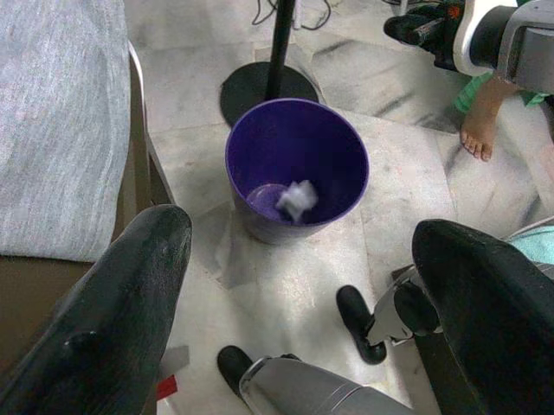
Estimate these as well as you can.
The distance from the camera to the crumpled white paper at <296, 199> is 85.0 cm.
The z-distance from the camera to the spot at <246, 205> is 59.1 cm.
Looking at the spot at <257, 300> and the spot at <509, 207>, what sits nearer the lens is the spot at <257, 300>.
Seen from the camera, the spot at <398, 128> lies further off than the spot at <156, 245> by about 97.9 cm.
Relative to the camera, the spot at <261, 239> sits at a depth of 81.5 cm.
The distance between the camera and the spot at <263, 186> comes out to 88.6 cm.
